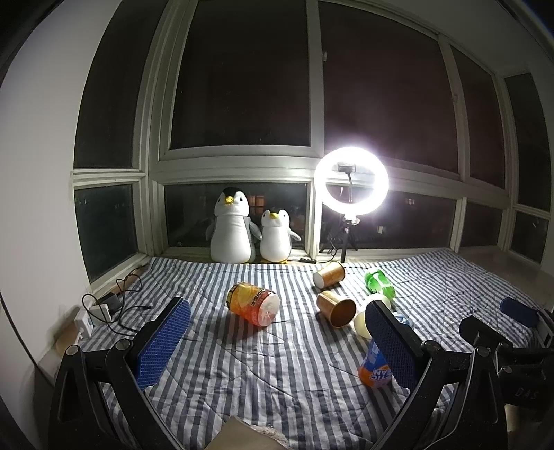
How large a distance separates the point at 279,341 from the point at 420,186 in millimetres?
948

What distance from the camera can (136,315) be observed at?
0.436m

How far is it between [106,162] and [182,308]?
804 millimetres

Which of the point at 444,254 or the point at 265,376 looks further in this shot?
the point at 444,254

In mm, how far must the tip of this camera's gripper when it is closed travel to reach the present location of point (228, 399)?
272

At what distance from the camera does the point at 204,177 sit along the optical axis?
32.17 inches

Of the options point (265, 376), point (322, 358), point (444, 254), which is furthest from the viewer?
point (444, 254)

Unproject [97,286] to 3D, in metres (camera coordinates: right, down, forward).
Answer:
(-0.599, 0.169, 0.504)

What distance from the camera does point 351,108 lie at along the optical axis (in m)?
0.788

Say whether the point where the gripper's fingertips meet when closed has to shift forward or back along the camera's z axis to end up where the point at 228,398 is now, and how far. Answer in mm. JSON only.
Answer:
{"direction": "forward", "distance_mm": 130}

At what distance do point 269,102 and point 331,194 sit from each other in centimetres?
47.6

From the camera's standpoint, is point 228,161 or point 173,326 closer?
point 173,326

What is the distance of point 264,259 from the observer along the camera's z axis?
0.862 m

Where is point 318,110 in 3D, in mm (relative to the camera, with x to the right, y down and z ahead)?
(167, -517, 762)

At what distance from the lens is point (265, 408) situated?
9.76 inches

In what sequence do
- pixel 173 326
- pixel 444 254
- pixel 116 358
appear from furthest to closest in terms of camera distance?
1. pixel 444 254
2. pixel 173 326
3. pixel 116 358

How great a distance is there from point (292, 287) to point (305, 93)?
776 mm

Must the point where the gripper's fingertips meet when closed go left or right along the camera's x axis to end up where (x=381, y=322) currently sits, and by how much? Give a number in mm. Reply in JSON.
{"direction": "right", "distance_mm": 52}

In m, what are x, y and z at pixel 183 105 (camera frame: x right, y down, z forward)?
(-0.418, -0.580, 0.747)

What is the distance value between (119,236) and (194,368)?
66.7 cm

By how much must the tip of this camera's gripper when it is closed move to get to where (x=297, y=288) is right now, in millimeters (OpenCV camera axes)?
(59, 126, 507)

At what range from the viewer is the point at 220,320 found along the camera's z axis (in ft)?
1.530

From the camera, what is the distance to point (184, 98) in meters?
0.739

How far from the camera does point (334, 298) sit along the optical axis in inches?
18.26

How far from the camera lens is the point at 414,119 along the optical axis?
79.9cm

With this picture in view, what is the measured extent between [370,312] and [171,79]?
109.3 cm

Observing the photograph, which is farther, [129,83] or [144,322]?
[129,83]
